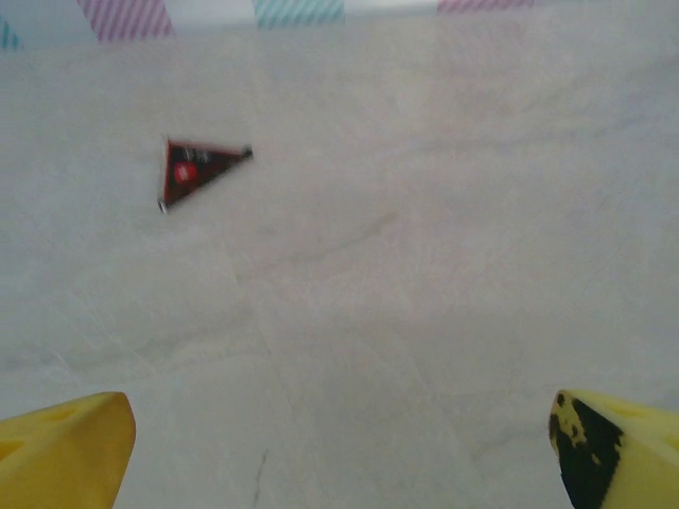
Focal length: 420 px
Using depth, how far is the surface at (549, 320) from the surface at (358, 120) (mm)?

about 181 millimetres

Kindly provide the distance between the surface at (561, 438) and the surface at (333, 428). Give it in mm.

about 101 millimetres

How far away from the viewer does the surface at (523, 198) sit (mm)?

about 233 millimetres

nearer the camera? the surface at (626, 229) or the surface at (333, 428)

the surface at (333, 428)

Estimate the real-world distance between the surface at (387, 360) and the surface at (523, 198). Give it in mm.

about 123 millimetres

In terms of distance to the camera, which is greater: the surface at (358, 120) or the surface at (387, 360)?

the surface at (358, 120)

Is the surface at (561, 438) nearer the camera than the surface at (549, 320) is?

yes

